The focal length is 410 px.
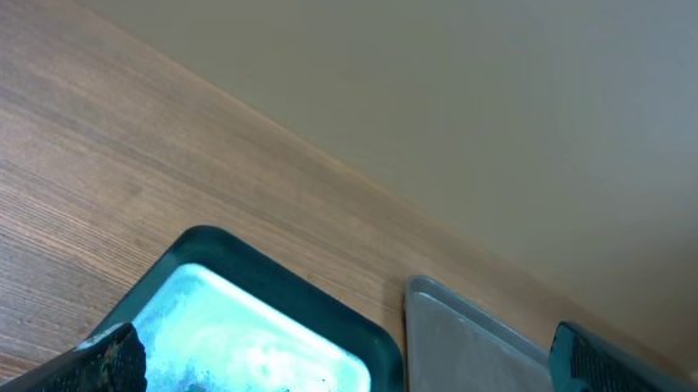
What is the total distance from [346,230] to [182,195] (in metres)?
0.19

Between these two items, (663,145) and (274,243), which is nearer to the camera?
(274,243)

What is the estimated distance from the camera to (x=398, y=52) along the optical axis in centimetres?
56.3

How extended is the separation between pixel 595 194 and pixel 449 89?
0.998 feet

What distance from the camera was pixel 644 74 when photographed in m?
0.56

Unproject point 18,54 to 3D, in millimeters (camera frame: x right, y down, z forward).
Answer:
(-312, -133, 382)

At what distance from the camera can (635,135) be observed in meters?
0.60

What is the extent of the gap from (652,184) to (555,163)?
163 mm

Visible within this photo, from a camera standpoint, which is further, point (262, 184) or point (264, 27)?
point (264, 27)

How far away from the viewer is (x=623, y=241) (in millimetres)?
700

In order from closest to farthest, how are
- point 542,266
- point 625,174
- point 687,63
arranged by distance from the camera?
point 687,63 < point 625,174 < point 542,266

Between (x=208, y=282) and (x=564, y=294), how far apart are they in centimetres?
70.2

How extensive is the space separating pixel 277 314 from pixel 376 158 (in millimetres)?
376

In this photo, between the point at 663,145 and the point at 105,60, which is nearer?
the point at 105,60

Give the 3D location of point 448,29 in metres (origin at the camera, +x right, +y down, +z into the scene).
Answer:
(0.133, -0.223, 0.546)

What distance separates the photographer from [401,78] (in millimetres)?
582

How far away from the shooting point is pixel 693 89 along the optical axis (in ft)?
1.86

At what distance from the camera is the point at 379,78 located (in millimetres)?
583

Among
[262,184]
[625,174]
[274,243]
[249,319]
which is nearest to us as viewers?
[249,319]

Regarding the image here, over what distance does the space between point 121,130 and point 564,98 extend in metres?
0.57

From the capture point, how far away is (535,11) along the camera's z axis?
530 millimetres

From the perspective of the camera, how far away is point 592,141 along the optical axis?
2.010 feet

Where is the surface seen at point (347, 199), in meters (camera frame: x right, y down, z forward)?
(-0.002, 0.004, 0.554)
